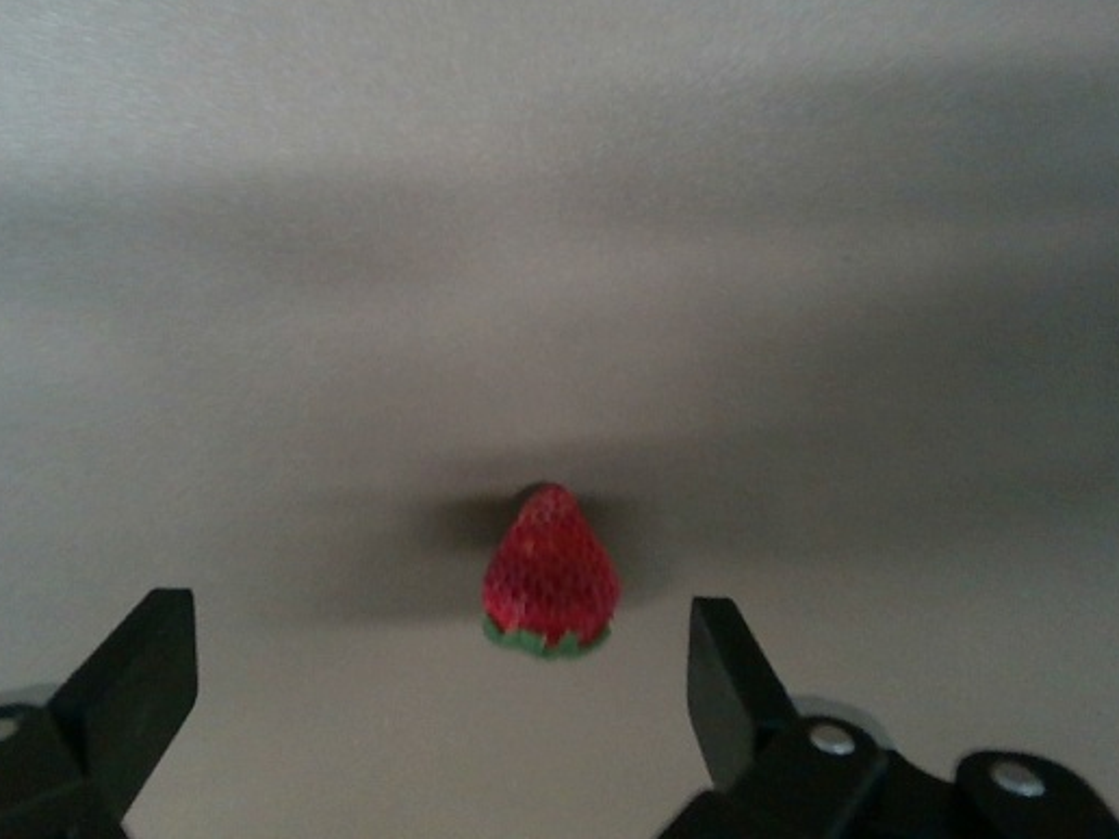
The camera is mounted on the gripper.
I'm curious how wide the small red strawberry at <549, 590> is.
29 mm
How far does the camera sit from the small red strawberry at <549, 590>?
182 mm
